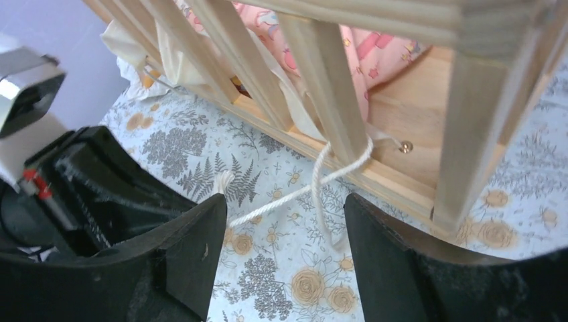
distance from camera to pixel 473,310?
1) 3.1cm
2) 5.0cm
2) 5.0cm
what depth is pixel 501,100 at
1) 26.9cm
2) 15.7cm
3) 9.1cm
3) 9.1cm
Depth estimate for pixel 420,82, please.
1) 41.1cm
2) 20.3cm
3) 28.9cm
3) 28.9cm
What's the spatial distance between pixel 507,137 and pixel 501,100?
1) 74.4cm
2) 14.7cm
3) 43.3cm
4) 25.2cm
2) 14.7cm
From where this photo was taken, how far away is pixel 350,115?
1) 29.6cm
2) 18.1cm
2) 18.1cm
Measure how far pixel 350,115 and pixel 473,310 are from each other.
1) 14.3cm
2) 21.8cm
1) 14.3cm
